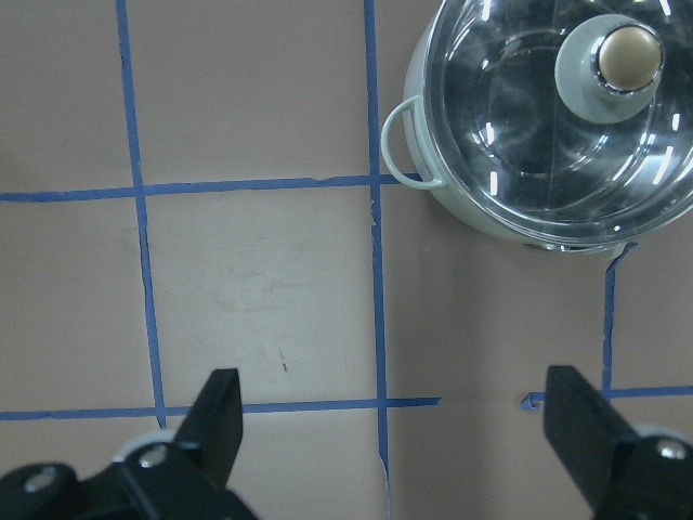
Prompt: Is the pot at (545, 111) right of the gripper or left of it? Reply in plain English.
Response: Relative to my fingers, the pot at (545, 111) is on my right.

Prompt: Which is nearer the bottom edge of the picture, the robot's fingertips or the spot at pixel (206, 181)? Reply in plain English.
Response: The robot's fingertips are closer to the bottom edge than the spot at pixel (206, 181).

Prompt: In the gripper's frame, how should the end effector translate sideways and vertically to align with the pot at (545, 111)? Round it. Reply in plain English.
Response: The alignment correction needed for the pot at (545, 111) in the tool frame is 0.15 m to the right and 0.11 m up.

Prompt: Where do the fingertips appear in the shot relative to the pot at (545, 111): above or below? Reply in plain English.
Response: The fingertips appear below the pot at (545, 111) in the shot.

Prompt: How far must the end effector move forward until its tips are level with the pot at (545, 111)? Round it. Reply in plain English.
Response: Projected onto the approach axis, the distance from the fingertips to the pot at (545, 111) comes to 0.33 m.

